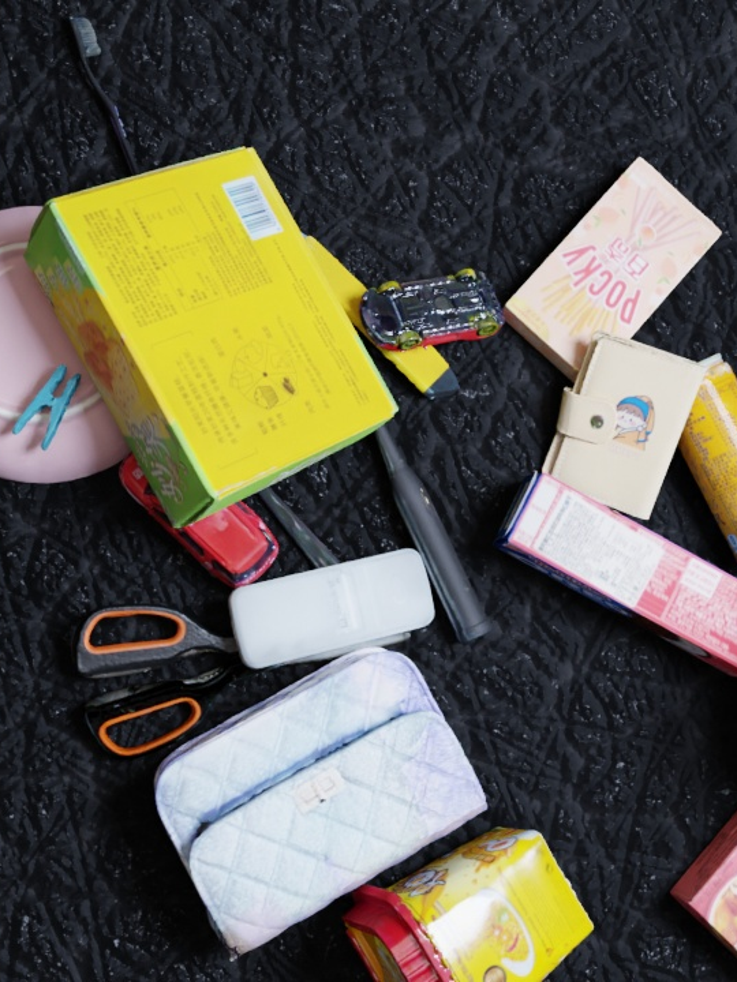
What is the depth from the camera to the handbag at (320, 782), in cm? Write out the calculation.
Opposite edges: (183, 866), (445, 719)
Real size across the view ≈ 19.4 cm
Apparent size = √((445 - 183)² + (866 - 719)²) = 300 px
Focal length ≈ 1250 px
Depth = focal length × real size / apparent size = 1250 × 19.4 / 300 = 80.8 cm
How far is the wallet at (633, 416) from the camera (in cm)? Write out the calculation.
Opposite edges: (651, 346), (593, 499)
Real size across the view ≈ 11.4 cm
Apparent size = √((651 - 593)² + (499 - 346)²) = 164 px
Depth = focal length × real size / apparent size = 1250 × 11.4 / 164 = 86.9 cm
